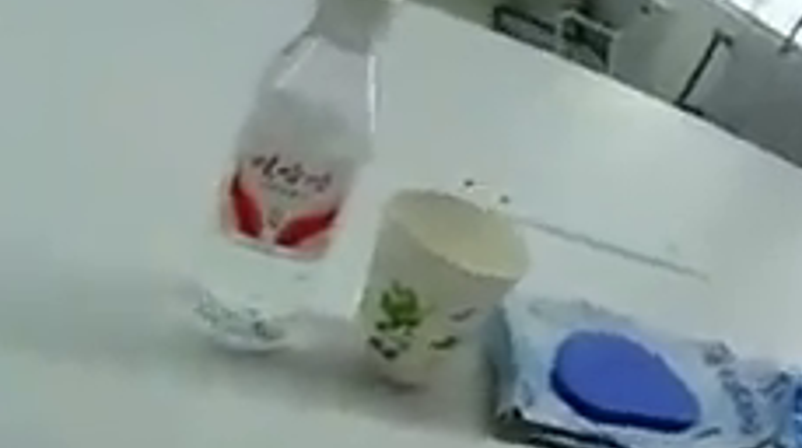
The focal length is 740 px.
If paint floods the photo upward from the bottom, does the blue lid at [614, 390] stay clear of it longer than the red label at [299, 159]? no
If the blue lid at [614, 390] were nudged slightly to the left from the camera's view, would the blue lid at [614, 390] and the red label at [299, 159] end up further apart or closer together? closer together
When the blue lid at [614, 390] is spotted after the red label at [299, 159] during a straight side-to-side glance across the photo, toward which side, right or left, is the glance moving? right
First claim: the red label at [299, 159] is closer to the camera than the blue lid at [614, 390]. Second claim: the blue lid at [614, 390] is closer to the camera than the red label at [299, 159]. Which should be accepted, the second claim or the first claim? the first claim
